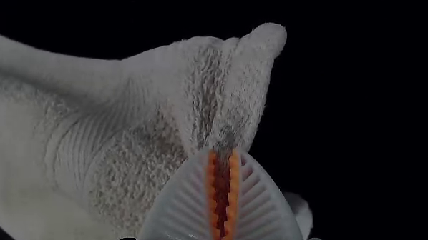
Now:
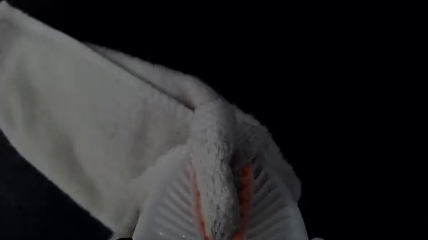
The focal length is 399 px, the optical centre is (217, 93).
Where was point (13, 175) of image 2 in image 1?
out of view
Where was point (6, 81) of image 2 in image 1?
out of view
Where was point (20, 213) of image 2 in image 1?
out of view
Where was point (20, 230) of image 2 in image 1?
out of view
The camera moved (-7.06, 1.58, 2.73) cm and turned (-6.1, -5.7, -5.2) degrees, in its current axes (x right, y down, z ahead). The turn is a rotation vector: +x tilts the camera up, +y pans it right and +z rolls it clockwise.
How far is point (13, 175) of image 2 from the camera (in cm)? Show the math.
Match in image 1: out of view, so can't triangulate
Estimated depth ≈ 27.3 cm
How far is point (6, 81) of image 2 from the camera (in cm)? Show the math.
Match in image 1: out of view, so can't triangulate
Estimated depth ≈ 28.7 cm
